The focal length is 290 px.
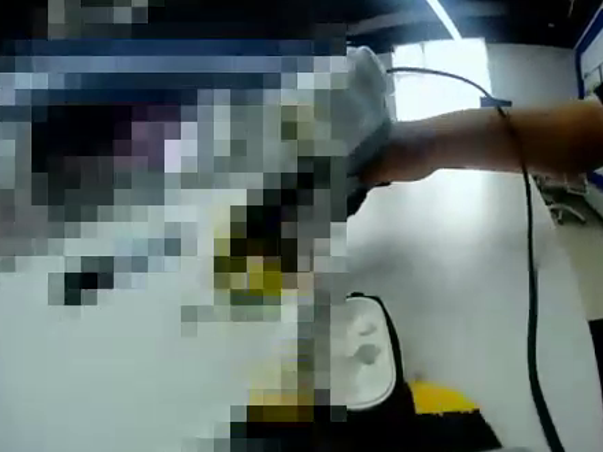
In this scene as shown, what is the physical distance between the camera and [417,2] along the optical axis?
279.9 centimetres

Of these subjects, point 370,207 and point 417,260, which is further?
point 370,207

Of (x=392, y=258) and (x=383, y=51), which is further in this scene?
(x=383, y=51)

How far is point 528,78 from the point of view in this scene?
2844mm

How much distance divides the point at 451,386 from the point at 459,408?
51mm

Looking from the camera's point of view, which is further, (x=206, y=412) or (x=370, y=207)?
(x=370, y=207)

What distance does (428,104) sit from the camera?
3.93 meters

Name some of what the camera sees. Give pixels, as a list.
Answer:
- open white earbud case (369, 358)

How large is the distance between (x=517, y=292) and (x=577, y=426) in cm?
12.4

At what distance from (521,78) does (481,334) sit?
467.3 cm

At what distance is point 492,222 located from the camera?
0.31 meters

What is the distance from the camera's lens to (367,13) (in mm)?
3250

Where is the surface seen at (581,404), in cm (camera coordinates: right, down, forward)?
(12.3, 8.4, 6.5)

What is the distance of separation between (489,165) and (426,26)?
184.34 inches

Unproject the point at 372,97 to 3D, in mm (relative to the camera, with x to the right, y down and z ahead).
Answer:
(43, -85, 173)

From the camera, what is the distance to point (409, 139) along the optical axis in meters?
0.23

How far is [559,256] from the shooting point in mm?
195

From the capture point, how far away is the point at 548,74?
2608 mm
